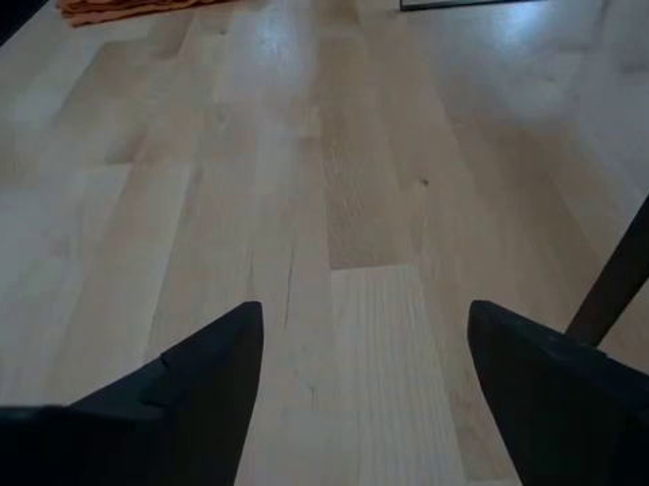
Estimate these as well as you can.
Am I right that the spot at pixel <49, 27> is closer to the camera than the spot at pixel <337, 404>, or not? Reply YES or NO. NO
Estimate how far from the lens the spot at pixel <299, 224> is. roughly 24.5 cm
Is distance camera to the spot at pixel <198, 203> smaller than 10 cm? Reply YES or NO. NO
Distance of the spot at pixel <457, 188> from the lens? roughly 25.5 cm
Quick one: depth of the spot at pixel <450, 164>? roughly 27.0 cm
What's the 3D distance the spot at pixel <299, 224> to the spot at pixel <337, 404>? roughly 10.4 cm
